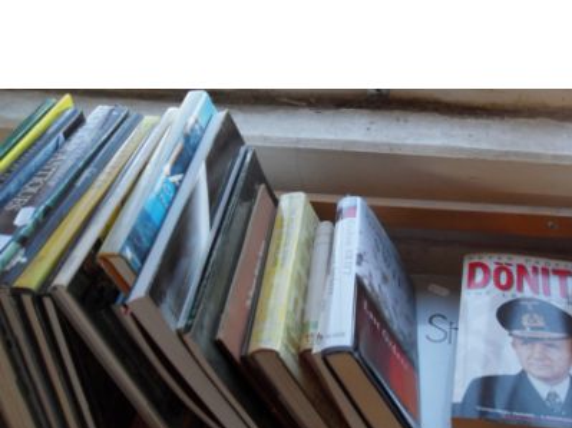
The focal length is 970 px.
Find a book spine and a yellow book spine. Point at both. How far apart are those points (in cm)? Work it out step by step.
Book spine: at (165, 188), depth ~ 110.8 cm
Yellow book spine: at (80, 212), depth ~ 109.0 cm
Difference across the image ~ 9.7 cm
Depth difference = 110.8 - 109.0 = 1.8 cm
Total distance = sqrt(difference across the image**2 + depth difference**2) = sqrt(9.7**2 + 1.8**2) = 9.9 cm
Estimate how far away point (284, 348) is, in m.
1.131
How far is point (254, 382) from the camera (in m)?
1.164
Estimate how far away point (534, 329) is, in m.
1.275
